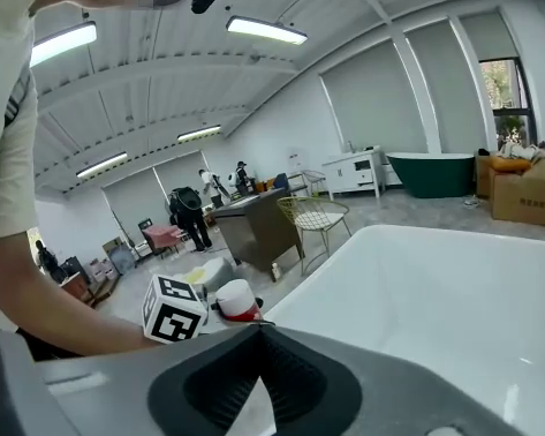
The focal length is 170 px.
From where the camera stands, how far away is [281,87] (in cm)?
346.7

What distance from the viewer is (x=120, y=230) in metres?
3.968

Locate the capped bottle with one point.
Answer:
[234, 298]

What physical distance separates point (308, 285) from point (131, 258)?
564.3cm

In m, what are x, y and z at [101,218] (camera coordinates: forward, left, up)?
(3.664, 4.724, 0.159)

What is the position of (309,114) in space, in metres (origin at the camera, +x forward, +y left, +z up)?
(3.518, -0.789, 2.203)

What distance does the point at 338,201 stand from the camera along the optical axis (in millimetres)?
3243

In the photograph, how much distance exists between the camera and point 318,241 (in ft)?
6.670

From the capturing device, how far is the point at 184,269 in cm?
264.0

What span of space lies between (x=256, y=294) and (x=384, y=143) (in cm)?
317.7

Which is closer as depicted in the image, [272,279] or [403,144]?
[272,279]

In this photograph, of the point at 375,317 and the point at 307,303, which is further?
the point at 375,317

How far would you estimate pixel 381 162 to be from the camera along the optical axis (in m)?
2.902

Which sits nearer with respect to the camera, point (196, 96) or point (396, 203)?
point (396, 203)

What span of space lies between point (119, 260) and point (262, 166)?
16.435ft

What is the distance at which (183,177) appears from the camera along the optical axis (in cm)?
476.5

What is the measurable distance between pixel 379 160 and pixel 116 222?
6382 millimetres

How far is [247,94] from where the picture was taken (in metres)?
3.687
